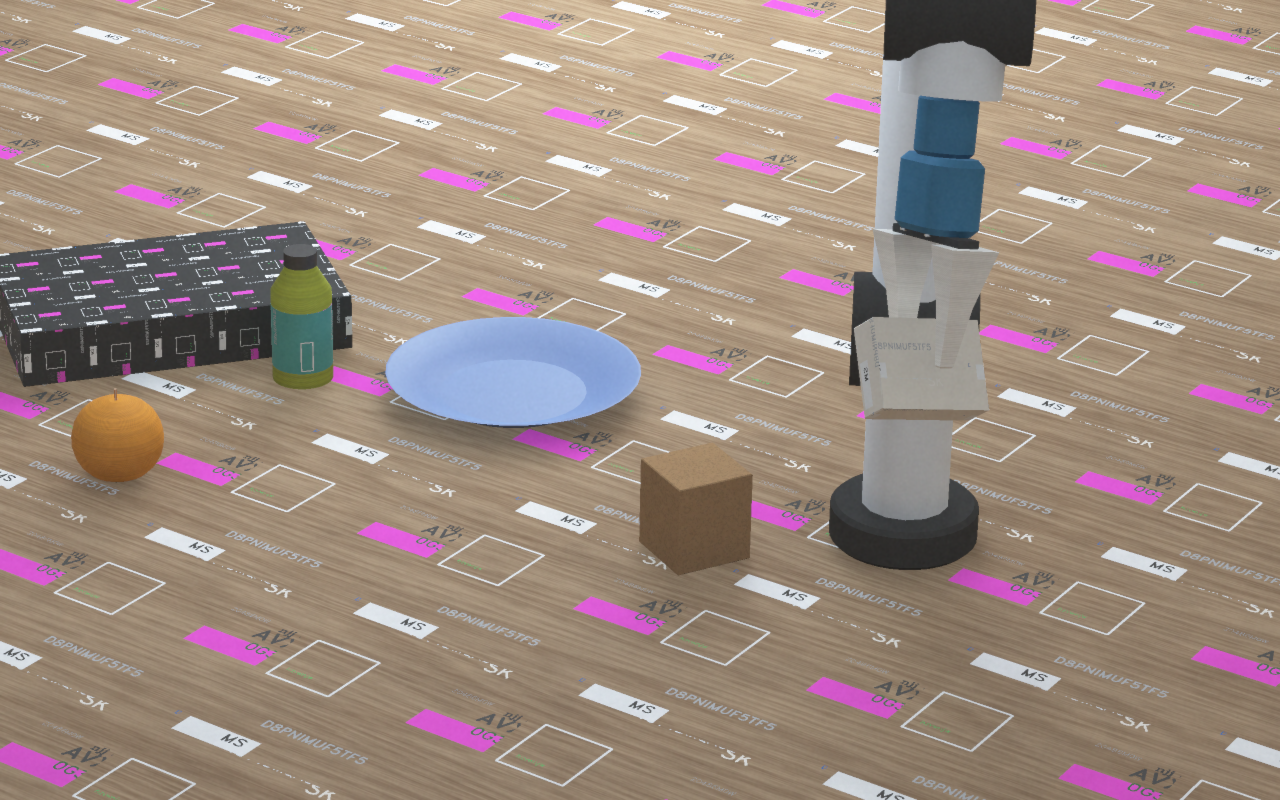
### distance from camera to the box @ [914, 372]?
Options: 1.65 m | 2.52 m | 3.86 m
2.52 m

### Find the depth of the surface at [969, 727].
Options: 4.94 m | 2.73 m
2.73 m

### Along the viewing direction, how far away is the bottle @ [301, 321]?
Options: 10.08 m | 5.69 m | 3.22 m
3.22 m

